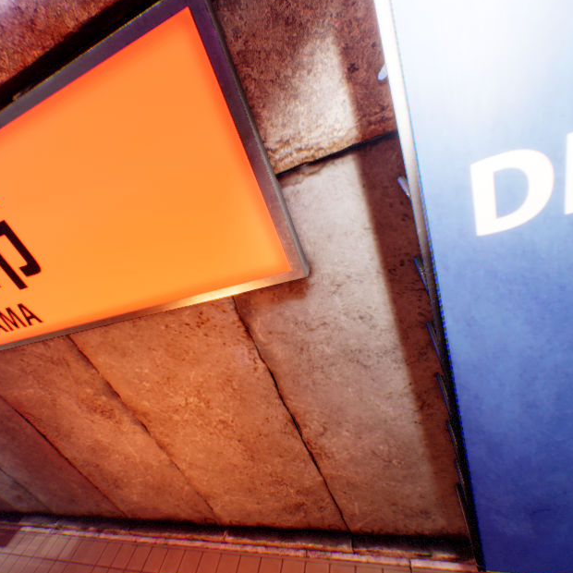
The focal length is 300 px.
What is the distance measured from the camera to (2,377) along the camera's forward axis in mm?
3813

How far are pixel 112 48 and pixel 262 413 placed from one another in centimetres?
313

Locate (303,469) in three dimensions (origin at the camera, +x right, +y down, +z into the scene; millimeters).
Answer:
(200, 2160, 3529)

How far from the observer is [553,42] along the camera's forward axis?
905 mm

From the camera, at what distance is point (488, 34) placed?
0.92 m

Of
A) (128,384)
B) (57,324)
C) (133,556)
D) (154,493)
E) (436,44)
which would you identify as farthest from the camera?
(133,556)

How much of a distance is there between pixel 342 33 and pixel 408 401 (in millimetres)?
2738

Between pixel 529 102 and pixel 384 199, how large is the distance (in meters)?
0.90

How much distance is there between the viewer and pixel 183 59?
5.12ft

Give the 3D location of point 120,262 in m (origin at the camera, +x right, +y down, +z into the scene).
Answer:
(-1.31, -0.19, 2.32)

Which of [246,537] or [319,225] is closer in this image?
[319,225]

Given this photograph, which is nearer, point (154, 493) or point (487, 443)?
point (487, 443)

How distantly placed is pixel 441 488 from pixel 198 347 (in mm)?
2987

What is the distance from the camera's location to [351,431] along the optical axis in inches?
118

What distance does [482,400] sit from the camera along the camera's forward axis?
64.9 inches

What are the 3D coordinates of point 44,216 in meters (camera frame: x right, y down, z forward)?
(-1.85, -0.53, 2.25)

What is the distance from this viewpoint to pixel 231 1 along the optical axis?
1.49m

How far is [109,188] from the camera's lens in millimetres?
2024

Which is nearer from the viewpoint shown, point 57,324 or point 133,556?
point 57,324

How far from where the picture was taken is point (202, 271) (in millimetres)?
2215

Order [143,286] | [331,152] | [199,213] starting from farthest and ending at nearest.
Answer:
[143,286] > [199,213] > [331,152]

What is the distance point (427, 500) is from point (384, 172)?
361 centimetres

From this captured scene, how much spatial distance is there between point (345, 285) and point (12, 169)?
2.53 meters
